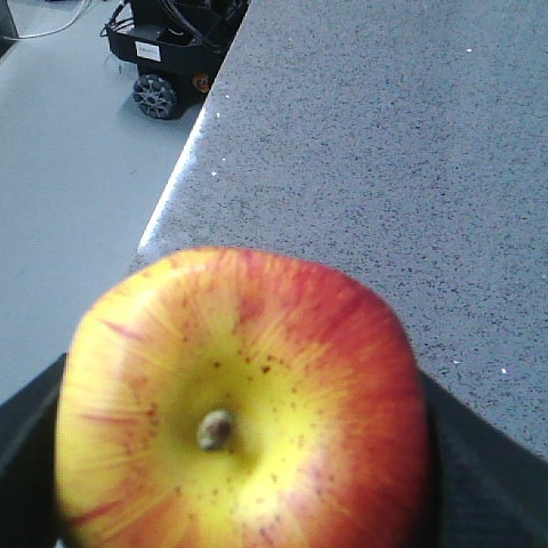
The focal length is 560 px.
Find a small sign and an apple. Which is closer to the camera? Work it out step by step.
Small sign: pixel (144, 50), depth ≈ 180.1 cm
Apple: pixel (241, 408), depth ≈ 9.1 cm
Compare the depths: 9.1 < 180.1
Closer to the camera: apple
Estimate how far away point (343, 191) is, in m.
0.523
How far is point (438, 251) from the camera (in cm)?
47.5
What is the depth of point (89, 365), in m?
0.089
